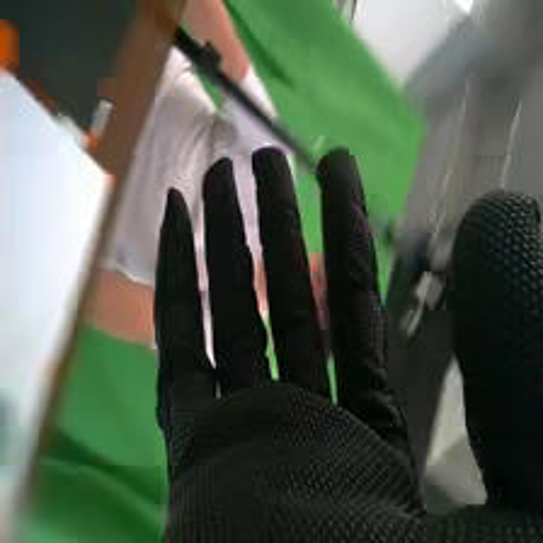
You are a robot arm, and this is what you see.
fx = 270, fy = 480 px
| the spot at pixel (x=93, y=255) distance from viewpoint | 36.9 cm |
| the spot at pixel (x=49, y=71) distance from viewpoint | 21.7 cm |
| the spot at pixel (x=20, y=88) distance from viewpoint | 19.6 cm |
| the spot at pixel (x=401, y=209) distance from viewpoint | 153.3 cm |
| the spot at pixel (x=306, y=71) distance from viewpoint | 127.7 cm |
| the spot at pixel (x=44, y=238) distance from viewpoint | 26.5 cm |
